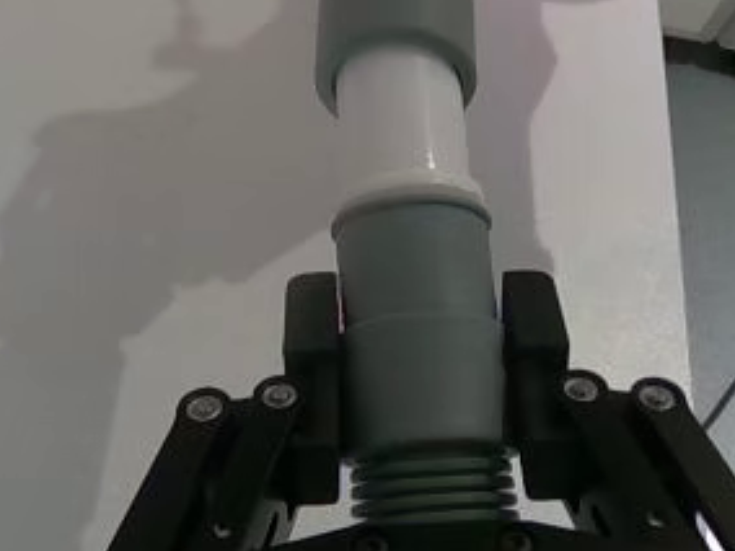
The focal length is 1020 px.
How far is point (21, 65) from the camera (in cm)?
31.0
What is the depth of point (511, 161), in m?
0.367
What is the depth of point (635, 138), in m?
0.402
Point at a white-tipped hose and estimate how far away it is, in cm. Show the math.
Location: (402, 125)
Edge pixels: (341, 131), (465, 125)
Size in the image = sqrt((465 - 341)**2 + (131 - 125)**2) = 124 px
True size ~ 2.2 cm
Depth = focal length * true size / size in the image = 1020 * 2.2 / 124 = 18.1 cm
